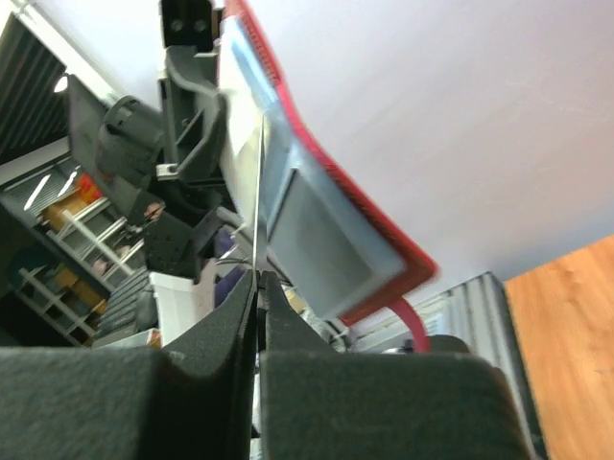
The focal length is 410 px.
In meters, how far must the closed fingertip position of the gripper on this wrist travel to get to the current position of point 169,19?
0.249

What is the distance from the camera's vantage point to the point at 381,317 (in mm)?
835

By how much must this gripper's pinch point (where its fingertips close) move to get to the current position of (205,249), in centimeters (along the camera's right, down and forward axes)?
(-8.3, 0.1, 25.1)

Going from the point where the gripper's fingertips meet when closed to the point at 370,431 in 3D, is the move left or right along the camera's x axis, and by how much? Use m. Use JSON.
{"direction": "right", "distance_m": 0.021}

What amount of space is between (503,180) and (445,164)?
0.087 metres

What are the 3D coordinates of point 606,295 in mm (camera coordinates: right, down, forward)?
(369, 81, 533)

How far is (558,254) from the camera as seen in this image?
671mm

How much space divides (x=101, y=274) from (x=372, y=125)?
158.87 inches

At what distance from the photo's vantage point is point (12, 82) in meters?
3.137

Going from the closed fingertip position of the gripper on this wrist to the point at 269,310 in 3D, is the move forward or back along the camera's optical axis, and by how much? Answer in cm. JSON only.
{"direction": "back", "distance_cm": 4.6}

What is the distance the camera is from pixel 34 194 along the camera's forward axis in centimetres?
388.7

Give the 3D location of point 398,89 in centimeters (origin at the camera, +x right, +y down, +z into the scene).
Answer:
(13.2, -20.5, 60.9)

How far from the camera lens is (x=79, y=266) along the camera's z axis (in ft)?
12.800

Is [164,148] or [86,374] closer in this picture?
[86,374]

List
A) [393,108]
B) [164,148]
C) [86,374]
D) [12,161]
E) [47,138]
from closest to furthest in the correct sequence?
[86,374] → [164,148] → [393,108] → [12,161] → [47,138]

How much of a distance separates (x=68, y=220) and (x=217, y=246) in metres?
4.080

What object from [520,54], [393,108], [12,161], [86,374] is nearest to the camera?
[86,374]

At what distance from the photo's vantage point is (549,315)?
567 mm

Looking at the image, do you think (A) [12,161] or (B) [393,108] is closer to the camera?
(B) [393,108]

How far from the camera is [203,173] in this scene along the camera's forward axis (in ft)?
0.848

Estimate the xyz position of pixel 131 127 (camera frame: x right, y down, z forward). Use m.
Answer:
(-0.151, -0.088, 0.343)

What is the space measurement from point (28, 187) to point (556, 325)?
4591 mm

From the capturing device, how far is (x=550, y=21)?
1.731ft

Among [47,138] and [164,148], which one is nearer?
[164,148]

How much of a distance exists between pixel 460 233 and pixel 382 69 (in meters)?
0.293

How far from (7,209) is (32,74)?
1.326m

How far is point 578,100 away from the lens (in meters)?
0.562
